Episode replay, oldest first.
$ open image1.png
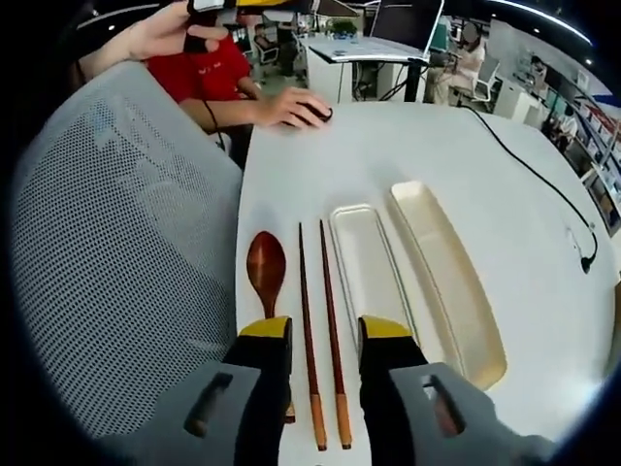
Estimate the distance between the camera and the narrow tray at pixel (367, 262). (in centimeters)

19.6 cm

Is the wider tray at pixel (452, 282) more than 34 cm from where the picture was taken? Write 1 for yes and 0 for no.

0

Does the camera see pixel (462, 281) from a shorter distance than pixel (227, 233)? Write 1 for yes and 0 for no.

1

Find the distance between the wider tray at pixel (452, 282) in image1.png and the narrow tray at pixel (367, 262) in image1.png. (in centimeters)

9.3 cm

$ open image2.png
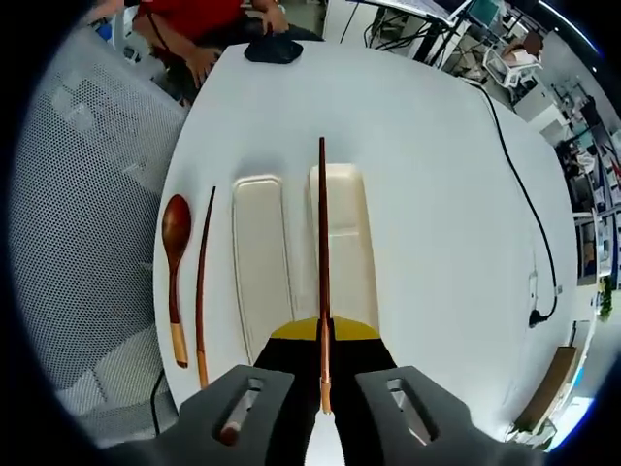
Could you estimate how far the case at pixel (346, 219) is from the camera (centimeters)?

19.9 cm

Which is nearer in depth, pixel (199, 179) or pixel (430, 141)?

Pixel (199, 179)

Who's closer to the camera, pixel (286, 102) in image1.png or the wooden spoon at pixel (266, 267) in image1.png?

The wooden spoon at pixel (266, 267) in image1.png

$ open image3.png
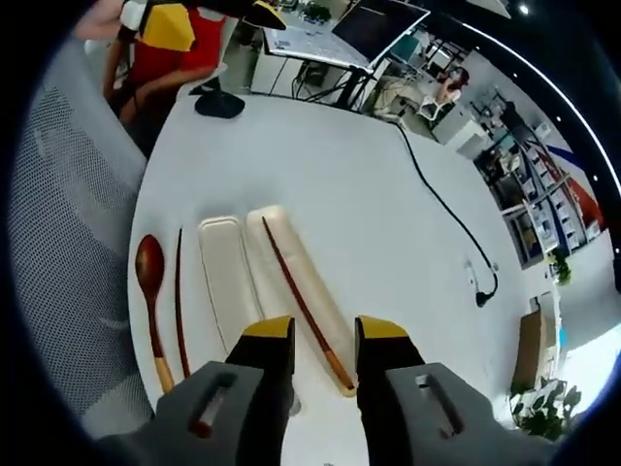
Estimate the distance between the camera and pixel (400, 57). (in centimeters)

122.5 cm

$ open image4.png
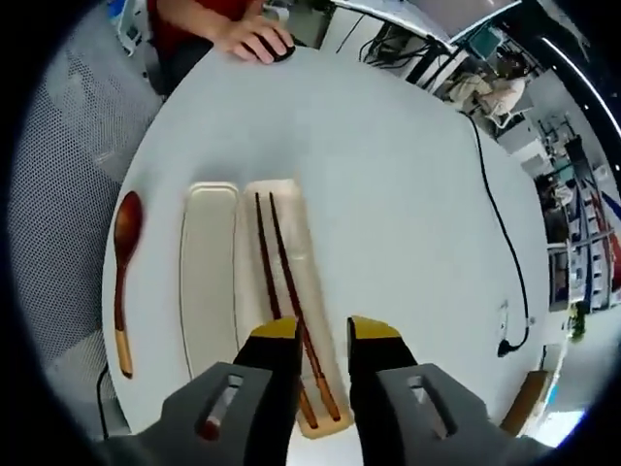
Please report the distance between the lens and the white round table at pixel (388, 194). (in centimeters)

22.2 cm

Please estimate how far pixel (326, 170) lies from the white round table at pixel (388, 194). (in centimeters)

7.5 cm

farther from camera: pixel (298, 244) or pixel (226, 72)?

Pixel (226, 72)

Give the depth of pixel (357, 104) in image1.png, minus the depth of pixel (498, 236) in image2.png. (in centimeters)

18.5 cm

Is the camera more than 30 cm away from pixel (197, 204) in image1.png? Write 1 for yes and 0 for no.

0

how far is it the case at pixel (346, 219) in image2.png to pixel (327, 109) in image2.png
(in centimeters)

14.7 cm

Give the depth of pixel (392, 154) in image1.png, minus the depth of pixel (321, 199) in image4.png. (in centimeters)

9.2 cm

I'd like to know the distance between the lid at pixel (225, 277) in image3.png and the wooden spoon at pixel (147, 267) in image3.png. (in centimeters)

9.3 cm

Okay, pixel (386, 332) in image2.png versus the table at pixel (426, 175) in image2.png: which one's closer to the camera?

Pixel (386, 332) in image2.png

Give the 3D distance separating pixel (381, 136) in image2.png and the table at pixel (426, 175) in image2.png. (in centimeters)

7.3 cm

